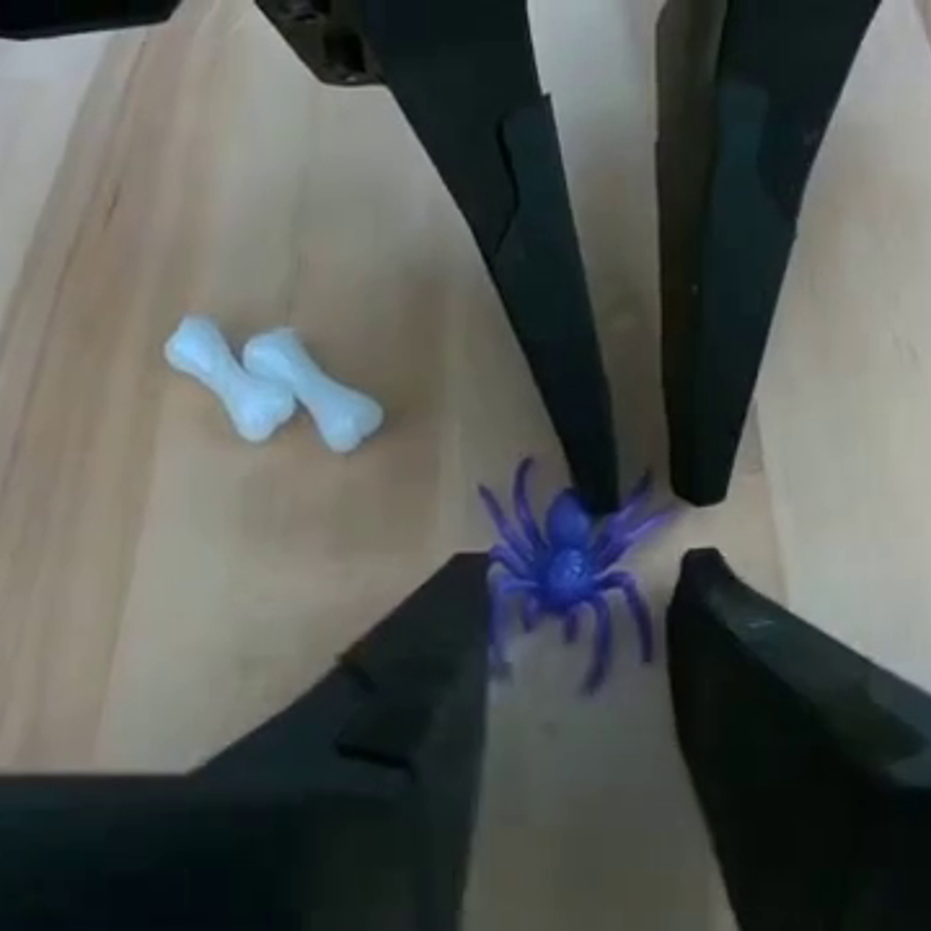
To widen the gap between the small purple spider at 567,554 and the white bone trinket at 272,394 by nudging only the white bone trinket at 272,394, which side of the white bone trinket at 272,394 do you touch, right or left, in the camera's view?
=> Right.
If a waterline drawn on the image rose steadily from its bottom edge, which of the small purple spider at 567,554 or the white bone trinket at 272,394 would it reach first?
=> The small purple spider.
